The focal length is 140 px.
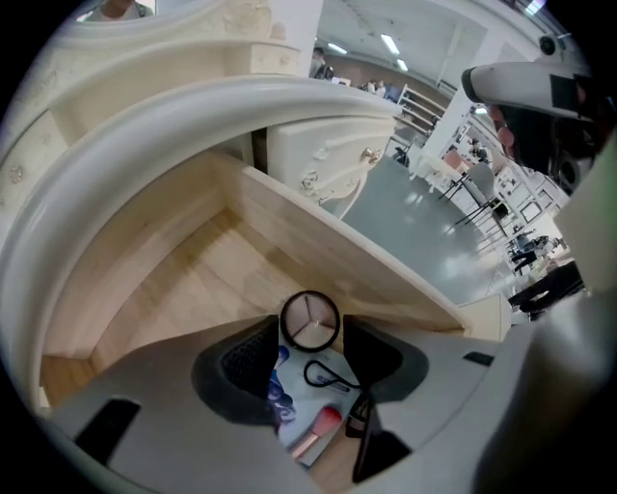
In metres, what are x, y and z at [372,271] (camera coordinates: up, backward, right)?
(-0.017, -0.086, 0.038)

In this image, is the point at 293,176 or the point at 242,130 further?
the point at 293,176

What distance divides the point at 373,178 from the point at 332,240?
1.86 metres

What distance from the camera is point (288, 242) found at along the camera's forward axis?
4.98 inches

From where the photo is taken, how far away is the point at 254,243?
0.15 m

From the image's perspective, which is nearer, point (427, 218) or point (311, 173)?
point (311, 173)

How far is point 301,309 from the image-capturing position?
102 millimetres

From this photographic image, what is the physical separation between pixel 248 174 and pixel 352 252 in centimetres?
9.0

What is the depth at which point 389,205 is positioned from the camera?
141.2cm

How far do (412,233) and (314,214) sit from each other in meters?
1.56

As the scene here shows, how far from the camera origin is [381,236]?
1185 millimetres

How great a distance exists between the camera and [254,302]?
4.91 inches

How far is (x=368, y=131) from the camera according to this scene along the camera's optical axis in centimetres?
17.8

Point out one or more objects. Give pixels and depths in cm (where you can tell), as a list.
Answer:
- small dark tube [359,418]
- round compact [311,316]: 10.2 cm
- pink-tipped brush [319,431]

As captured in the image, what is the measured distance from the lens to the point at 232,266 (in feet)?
0.45

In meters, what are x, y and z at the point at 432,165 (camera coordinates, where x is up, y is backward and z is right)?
(1.192, -1.641, 1.809)

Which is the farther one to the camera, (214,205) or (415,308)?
(214,205)

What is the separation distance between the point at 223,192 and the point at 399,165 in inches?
103.72
